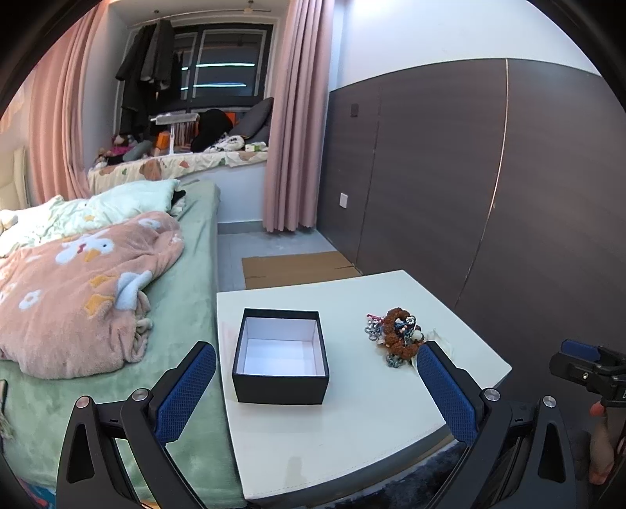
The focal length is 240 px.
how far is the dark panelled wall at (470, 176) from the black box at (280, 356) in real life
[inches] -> It comes to 32.3 inches.
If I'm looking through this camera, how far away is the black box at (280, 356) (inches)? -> Estimated at 12.8 inches.
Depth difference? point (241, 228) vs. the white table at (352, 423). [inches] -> Point (241, 228) is farther by 63.0 inches.
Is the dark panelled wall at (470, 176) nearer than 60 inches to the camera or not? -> yes
